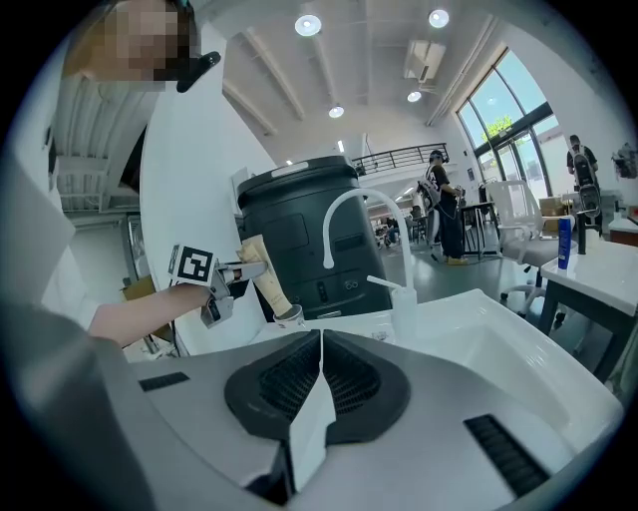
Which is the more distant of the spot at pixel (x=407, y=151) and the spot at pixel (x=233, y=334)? the spot at pixel (x=407, y=151)
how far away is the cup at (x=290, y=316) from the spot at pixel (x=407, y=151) 648.5 centimetres
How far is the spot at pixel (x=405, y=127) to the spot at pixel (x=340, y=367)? 674.7 centimetres
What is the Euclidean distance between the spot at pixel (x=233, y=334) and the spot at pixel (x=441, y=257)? 274.2 centimetres
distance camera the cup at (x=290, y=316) 37.1 centimetres
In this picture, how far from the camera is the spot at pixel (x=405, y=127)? 394.9 centimetres
